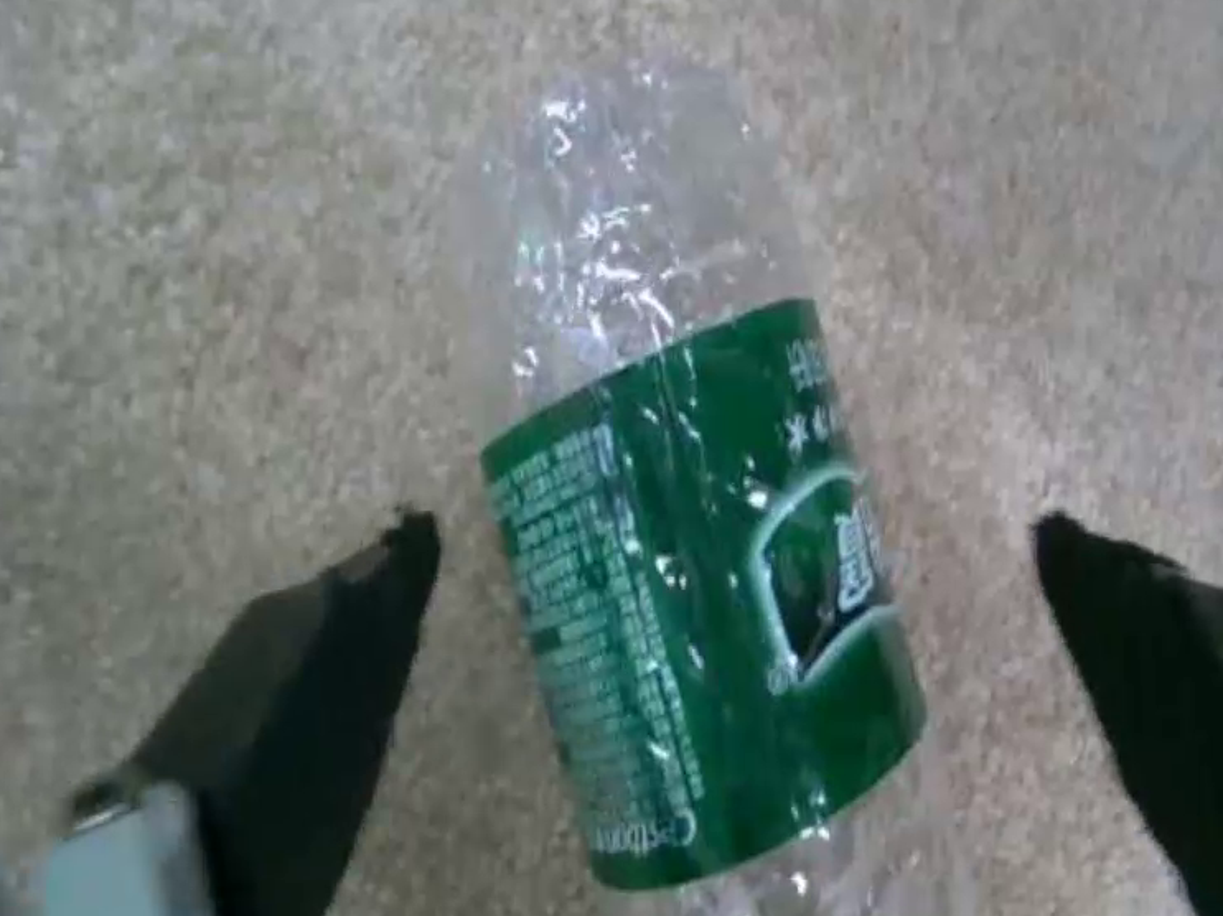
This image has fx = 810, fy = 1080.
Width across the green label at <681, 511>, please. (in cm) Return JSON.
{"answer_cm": 5.2}
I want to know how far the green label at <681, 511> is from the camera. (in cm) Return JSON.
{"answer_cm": 10.8}
